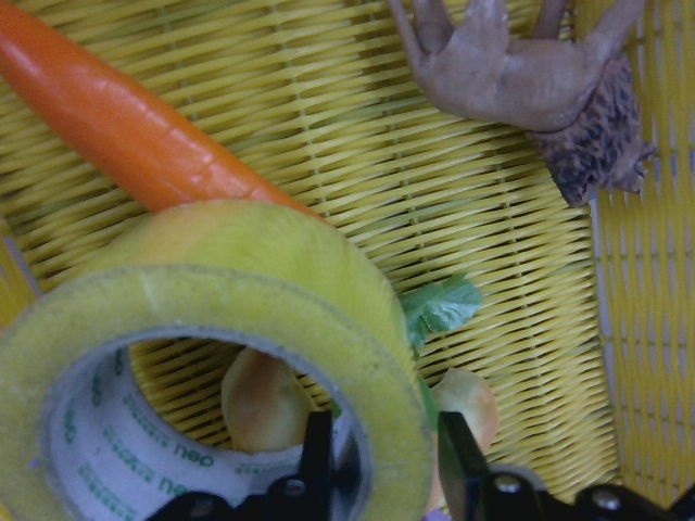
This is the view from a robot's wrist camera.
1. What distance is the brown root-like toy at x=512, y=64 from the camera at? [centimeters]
16.2 centimeters
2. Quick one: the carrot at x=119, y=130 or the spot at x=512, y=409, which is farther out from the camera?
the spot at x=512, y=409
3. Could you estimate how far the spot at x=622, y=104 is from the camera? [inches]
6.8 inches
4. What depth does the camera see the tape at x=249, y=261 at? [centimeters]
11.3 centimeters
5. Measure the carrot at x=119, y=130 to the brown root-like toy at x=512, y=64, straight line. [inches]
4.8 inches
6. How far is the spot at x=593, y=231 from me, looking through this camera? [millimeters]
229 millimeters
